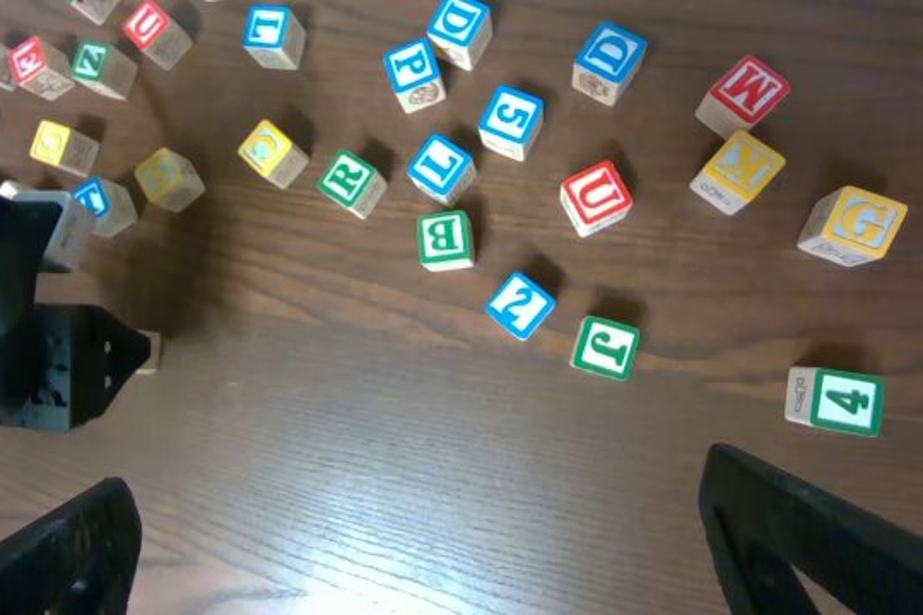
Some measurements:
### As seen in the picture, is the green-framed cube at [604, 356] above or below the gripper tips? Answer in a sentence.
In the picture, the green-framed cube at [604, 356] is above the gripper tips.

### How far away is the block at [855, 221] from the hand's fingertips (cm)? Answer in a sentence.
Distance from the claw tips to the block at [855, 221] is estimated at 31.0 cm.

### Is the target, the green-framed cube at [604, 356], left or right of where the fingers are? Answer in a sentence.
Relative to the gripper, the green-framed cube at [604, 356] is on the right.

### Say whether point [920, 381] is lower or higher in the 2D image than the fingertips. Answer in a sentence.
Point [920, 381] is higher in the 2D image.

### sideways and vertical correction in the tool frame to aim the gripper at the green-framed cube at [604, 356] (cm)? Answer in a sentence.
The in-plane displacement from the gripper axis to the green-framed cube at [604, 356] amounts to 11.1 cm to the right and 8.1 cm down.

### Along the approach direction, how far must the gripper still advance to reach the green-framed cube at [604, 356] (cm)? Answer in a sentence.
The approach depth from the fingertips to the green-framed cube at [604, 356] is about 19.5 cm.

